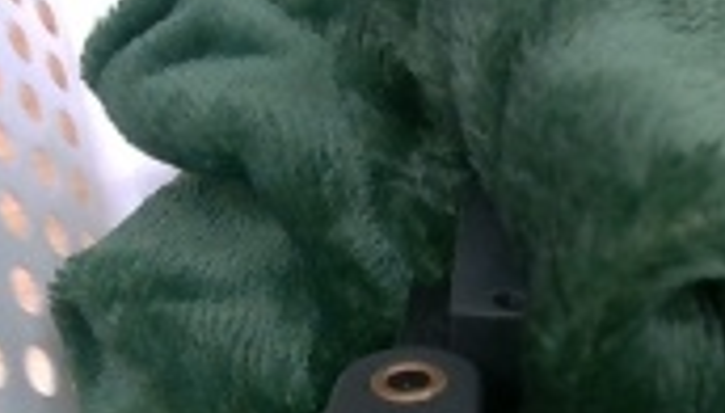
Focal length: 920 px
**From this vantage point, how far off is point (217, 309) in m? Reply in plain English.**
The z-distance from the camera to point (217, 309) is 0.124 m.

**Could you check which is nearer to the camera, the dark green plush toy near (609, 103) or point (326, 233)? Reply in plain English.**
Measured from the camera, the closer of the dark green plush toy near (609, 103) and point (326, 233) is the dark green plush toy near (609, 103).

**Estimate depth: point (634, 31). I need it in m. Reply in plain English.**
Measured from the camera, point (634, 31) is 0.073 m away.

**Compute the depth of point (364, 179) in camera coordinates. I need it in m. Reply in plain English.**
The range from the camera to point (364, 179) is 0.116 m.

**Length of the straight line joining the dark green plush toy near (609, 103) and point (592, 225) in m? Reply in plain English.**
The Euclidean distance from the dark green plush toy near (609, 103) to point (592, 225) measures 0.010 m.

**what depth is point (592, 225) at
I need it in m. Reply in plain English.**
Along the camera's viewing axis, point (592, 225) is 0.069 m out.

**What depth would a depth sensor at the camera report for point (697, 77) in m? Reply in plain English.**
The distance from the camera to point (697, 77) is 0.070 m.

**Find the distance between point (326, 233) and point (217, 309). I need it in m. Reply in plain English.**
The 3D distance between point (326, 233) and point (217, 309) comes to 0.019 m.

